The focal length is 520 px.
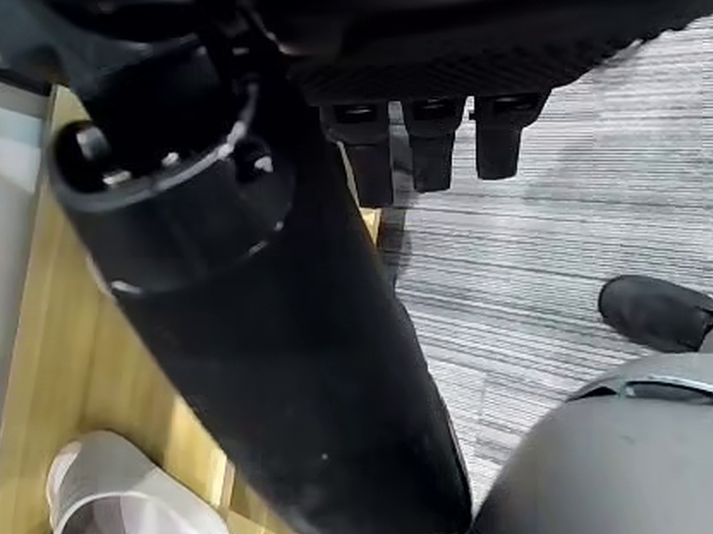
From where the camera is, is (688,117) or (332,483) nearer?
(332,483)

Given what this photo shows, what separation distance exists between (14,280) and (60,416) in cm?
15.1

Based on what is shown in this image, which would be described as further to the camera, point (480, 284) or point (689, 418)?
point (480, 284)

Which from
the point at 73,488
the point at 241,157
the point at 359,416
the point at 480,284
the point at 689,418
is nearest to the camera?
the point at 241,157

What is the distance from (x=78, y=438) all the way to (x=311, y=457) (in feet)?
1.913

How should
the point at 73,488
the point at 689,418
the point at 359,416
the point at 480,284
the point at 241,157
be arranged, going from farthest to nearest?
the point at 480,284 → the point at 73,488 → the point at 689,418 → the point at 359,416 → the point at 241,157

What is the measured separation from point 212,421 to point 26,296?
52.6cm

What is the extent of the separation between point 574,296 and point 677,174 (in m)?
0.171

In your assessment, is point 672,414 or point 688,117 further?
point 688,117

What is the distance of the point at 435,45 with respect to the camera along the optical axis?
5.3 centimetres

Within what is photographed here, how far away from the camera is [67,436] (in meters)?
0.569

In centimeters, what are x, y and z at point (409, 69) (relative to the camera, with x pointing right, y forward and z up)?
(0.7, 6.5, 2.6)

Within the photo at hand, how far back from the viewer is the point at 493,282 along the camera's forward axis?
648mm

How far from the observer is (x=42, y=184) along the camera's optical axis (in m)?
0.539

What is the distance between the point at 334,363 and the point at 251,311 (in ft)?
0.048

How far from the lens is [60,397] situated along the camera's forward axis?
0.561m

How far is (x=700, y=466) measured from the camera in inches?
3.88

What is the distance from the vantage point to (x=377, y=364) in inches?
3.00

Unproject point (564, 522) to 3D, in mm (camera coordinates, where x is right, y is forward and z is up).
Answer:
(36, 90, -44)

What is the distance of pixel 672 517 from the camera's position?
0.086 metres

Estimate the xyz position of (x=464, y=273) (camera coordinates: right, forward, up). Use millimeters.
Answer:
(140, 671, -7)

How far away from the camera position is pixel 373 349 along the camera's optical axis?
0.247 ft
